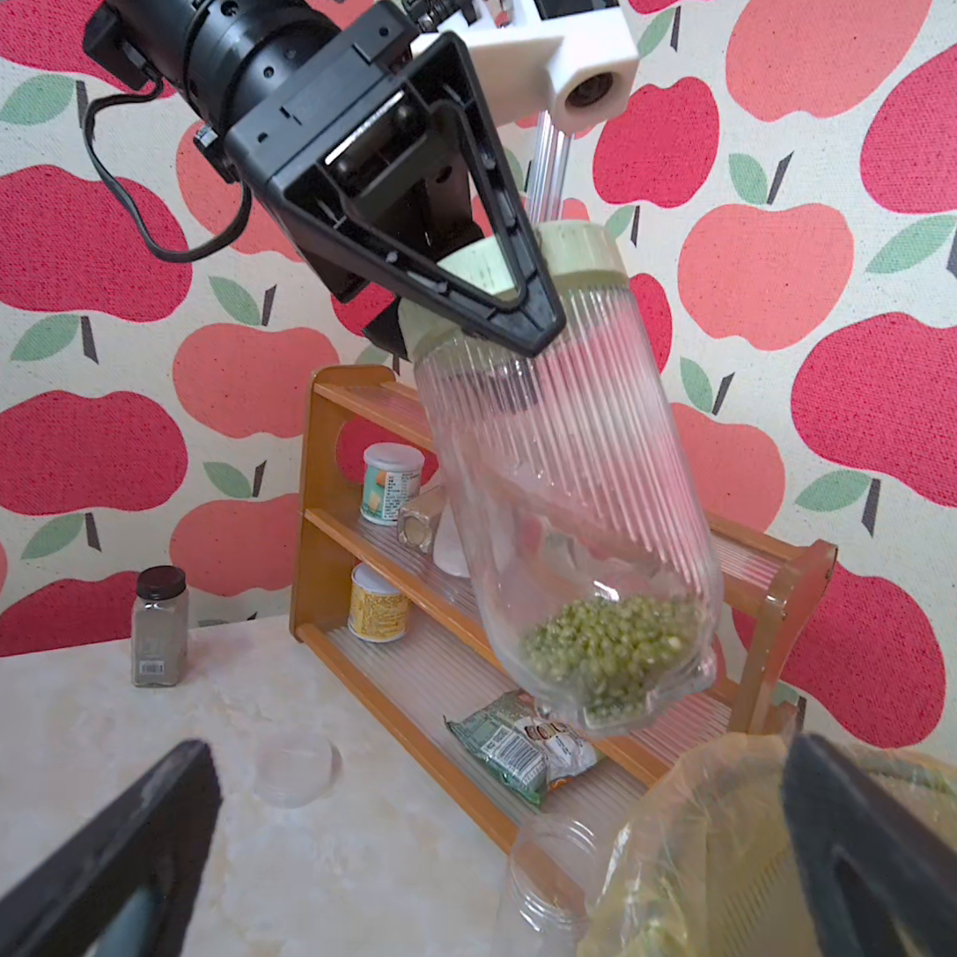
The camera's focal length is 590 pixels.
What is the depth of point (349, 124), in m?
0.146
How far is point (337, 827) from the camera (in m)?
0.492
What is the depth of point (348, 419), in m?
0.658
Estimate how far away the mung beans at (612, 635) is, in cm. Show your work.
Actual span ≈ 3.2 cm
Edge pixels: (578, 600), (656, 681)
Span in pixels = √((656 − 578)² + (681 − 600)²) = 112 px
Distance from the camera = focal length × actual span / span in pixels = 590 × 3.2 / 112 = 16.9 cm
